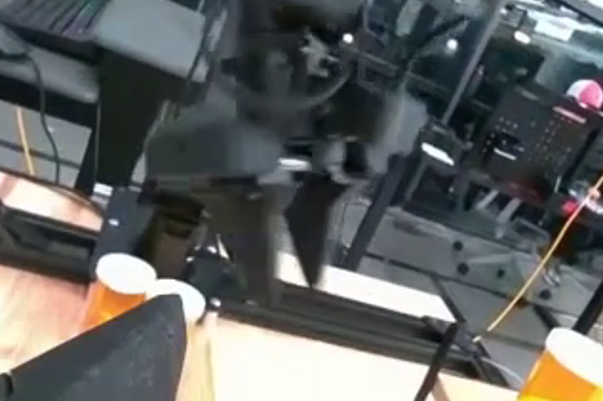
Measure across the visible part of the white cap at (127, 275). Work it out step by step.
Actual size ≈ 4.5 cm
Edge pixels: (98, 261), (149, 286)
Apparent size = √((149 - 98)² + (286 - 261)²) = 57 px
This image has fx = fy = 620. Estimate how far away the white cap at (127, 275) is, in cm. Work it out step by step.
Depth = focal length × actual size / apparent size = 620 × 4.5 / 57 = 48.9 cm
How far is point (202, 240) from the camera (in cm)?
59.3
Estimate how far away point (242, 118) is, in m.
0.313
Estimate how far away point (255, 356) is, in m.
0.565
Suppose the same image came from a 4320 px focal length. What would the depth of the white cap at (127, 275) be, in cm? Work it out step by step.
Depth = focal length × actual size / apparent size = 4320 × 4.5 / 57 = 341.1 cm
